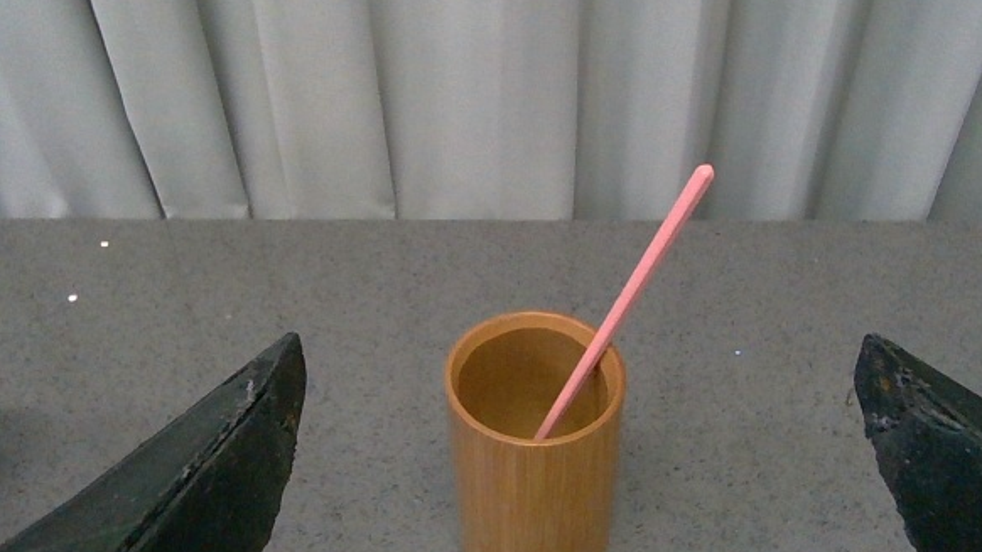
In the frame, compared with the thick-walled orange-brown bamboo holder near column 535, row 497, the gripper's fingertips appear higher.
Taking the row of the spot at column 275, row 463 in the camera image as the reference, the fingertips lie above it.
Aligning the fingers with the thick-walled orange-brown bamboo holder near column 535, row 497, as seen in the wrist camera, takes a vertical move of 18 centimeters down.
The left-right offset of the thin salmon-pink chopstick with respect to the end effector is 7 centimeters to the right.
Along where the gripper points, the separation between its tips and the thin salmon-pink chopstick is 18 centimeters.
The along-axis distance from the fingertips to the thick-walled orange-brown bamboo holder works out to 11 centimeters.
